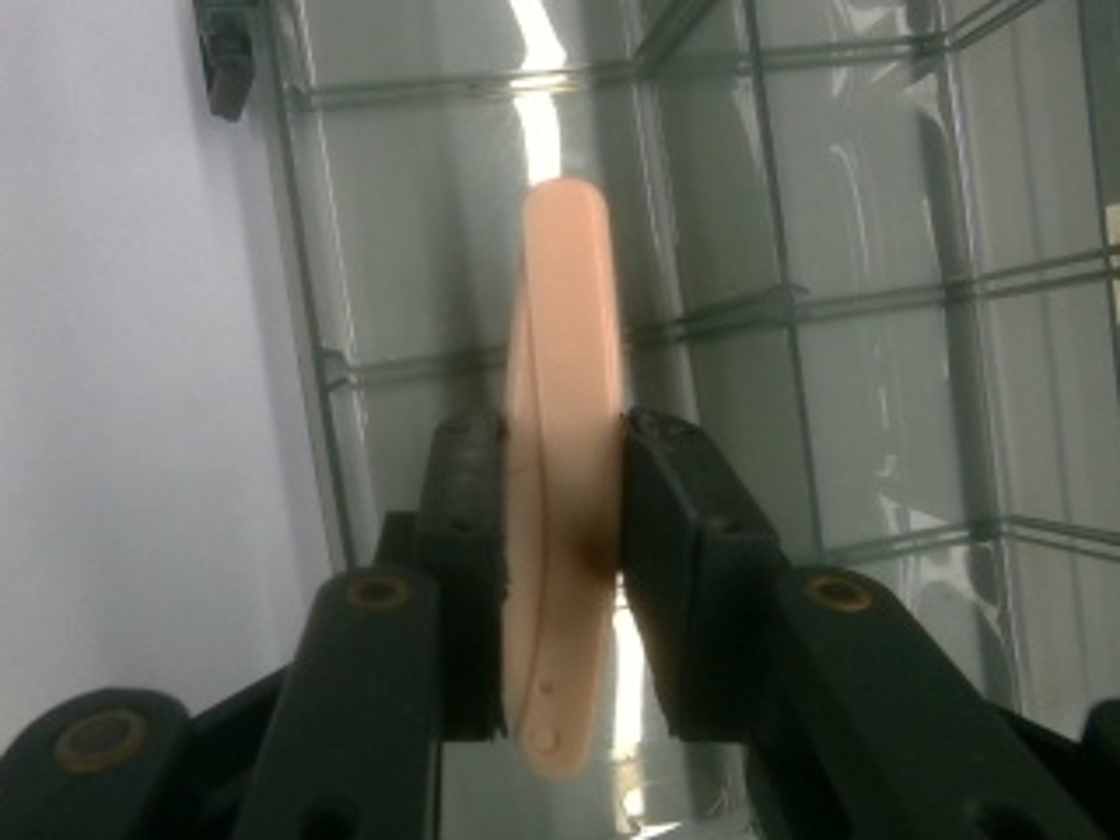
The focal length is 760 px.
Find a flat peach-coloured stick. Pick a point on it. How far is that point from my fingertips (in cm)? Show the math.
Where the fingertips would meet: at (552, 464), depth ≈ 11.2 cm
Flat peach-coloured stick: at (558, 456), depth ≈ 8.5 cm
Ahead = object depth - fingertip depth = 8.5 - 11.2 = -2.7 cm
Right of the fingertips ≈ -0.1 cm
Down from the fingertips ≈ -0.2 cm
Distance = √(ahead² + right² + down²) = √((-2.7)² + (-0.1)² + (-0.2)²) = 2.7 cm
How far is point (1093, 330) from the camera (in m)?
0.13
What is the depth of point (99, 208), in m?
0.13
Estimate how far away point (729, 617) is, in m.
0.07
